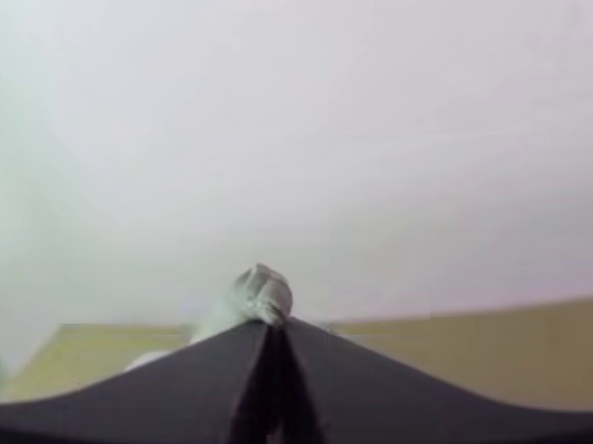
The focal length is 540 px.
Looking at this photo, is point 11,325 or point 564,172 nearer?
point 564,172

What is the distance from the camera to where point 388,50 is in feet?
1.799

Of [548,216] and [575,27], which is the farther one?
[548,216]

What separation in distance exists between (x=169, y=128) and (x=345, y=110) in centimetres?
24.3

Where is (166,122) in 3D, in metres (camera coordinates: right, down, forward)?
(-0.172, -0.132, 0.694)

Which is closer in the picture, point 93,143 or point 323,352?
point 323,352

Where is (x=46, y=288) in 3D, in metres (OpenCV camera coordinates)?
(-0.501, 0.139, 0.995)

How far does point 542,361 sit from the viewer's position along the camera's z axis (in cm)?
52.4

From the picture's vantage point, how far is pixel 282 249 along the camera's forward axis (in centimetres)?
73.0

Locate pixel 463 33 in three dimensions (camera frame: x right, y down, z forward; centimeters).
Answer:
(17.4, -19.2, 51.1)

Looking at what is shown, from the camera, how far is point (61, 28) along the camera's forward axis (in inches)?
26.59

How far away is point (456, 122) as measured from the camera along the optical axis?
56.3 cm

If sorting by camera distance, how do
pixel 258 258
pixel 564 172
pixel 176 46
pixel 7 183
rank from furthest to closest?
pixel 7 183
pixel 258 258
pixel 176 46
pixel 564 172

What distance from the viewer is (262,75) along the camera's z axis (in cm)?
61.2

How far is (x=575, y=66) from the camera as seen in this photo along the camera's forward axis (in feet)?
1.597

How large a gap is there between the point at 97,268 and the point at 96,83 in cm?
34.4

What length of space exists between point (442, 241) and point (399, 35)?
25.3 cm

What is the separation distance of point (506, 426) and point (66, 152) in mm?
845

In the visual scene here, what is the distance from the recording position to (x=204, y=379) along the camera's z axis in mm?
65

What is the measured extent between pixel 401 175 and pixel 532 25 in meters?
0.230

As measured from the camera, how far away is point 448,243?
638 mm

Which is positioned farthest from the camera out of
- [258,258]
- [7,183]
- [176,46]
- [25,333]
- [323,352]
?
[25,333]

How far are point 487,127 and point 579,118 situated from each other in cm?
10.5
